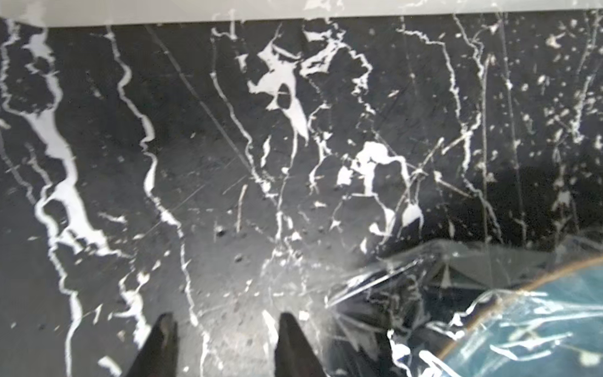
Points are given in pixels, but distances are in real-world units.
distance between the point at <570, 221> and the point at <273, 215>: 13 cm
farthest of the point at <517, 361> and the point at <570, 221>: the point at <570, 221>
depth at the point at <273, 215>: 16 cm
range to the point at <549, 38>: 17 cm
the point at <521, 228>–the point at <229, 318> distance: 13 cm
